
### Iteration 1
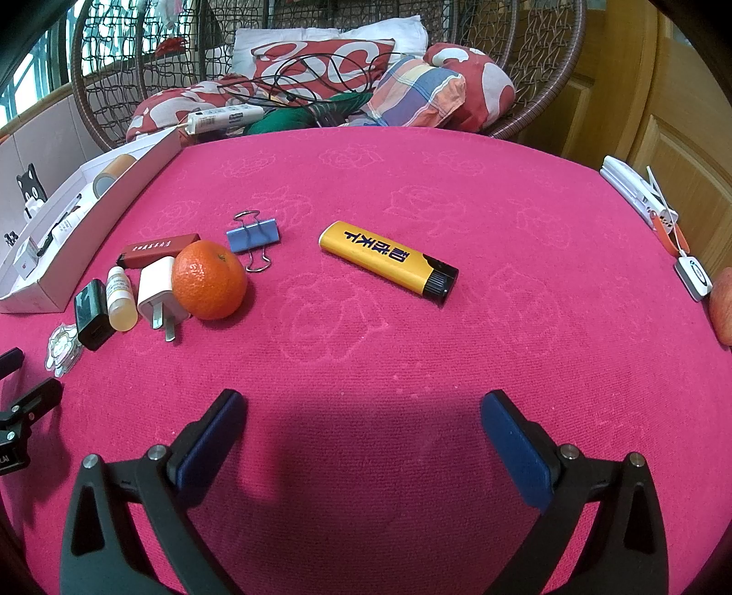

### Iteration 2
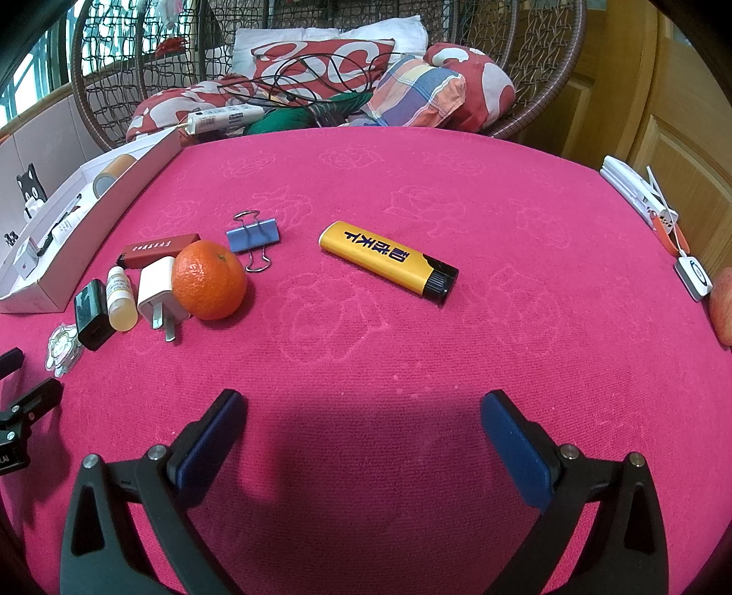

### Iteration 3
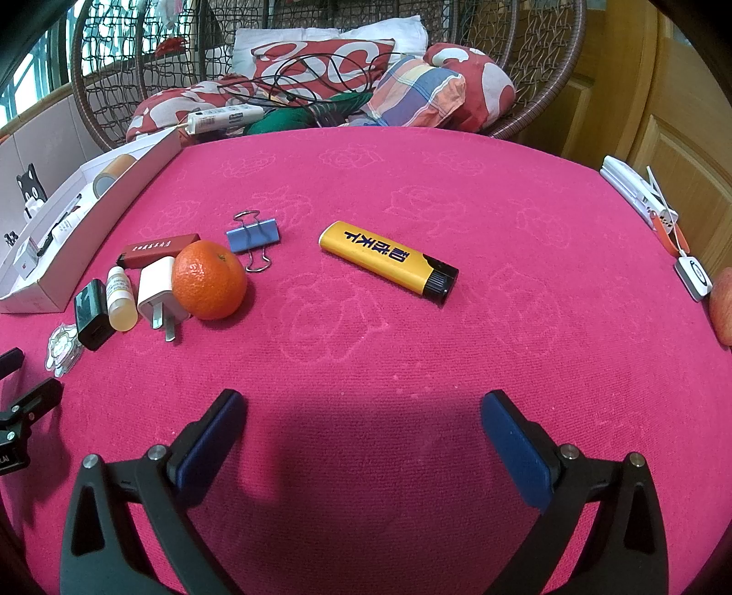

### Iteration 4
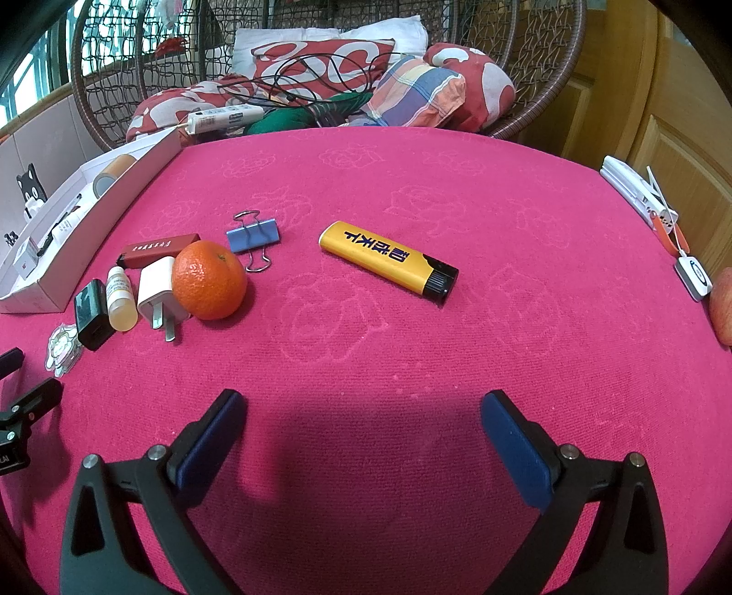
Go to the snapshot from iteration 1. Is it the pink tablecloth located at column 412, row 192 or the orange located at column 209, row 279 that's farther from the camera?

the pink tablecloth

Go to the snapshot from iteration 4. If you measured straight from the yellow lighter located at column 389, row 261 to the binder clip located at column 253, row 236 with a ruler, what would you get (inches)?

around 3.4 in

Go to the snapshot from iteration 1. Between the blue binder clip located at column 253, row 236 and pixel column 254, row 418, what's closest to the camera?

pixel column 254, row 418

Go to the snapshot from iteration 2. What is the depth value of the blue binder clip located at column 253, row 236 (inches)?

around 6.3 in

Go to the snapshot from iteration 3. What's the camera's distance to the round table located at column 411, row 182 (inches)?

around 8.6 in

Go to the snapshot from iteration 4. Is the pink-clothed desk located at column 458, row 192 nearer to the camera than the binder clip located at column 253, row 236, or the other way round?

the binder clip

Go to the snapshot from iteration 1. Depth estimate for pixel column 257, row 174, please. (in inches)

around 9.2 in

